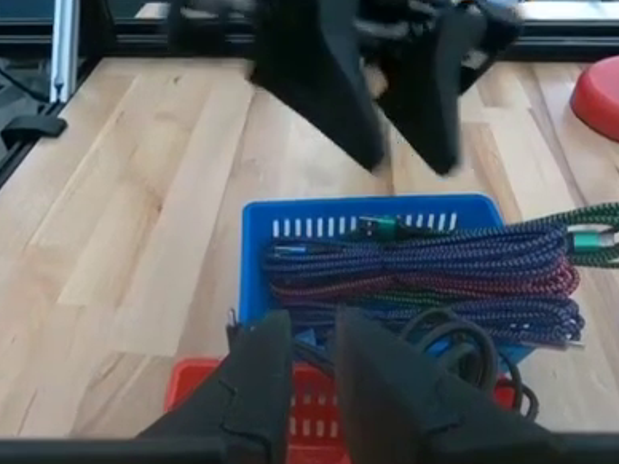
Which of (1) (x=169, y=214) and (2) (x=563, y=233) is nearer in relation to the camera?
(2) (x=563, y=233)

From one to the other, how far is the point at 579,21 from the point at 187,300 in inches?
22.67

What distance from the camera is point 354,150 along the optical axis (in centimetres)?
22.0

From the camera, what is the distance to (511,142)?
477 mm

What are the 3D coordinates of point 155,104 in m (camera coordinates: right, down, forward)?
(-0.160, -0.132, 0.527)

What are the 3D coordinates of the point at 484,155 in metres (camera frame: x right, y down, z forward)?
(0.150, -0.066, 0.463)

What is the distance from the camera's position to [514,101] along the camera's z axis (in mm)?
532

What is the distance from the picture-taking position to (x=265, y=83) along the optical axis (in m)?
0.244

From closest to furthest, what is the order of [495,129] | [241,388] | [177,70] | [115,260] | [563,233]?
[241,388] < [563,233] < [115,260] < [495,129] < [177,70]

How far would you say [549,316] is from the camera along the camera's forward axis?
0.228 metres

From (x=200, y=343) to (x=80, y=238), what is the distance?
14.1 cm

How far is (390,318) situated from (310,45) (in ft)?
0.437

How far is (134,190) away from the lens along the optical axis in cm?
42.1

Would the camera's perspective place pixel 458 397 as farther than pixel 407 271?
No

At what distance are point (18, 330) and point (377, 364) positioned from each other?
30.9 centimetres

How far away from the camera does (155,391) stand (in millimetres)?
286

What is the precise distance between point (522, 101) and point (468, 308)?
358 mm

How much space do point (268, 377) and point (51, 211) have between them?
38.7cm

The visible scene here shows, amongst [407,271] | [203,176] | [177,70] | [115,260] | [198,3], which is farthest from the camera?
[177,70]

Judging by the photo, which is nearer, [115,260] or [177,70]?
[115,260]

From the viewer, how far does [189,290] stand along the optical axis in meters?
0.343

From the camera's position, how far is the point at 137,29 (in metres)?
0.629

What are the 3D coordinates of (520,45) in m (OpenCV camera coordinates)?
(0.230, -0.205, 0.592)
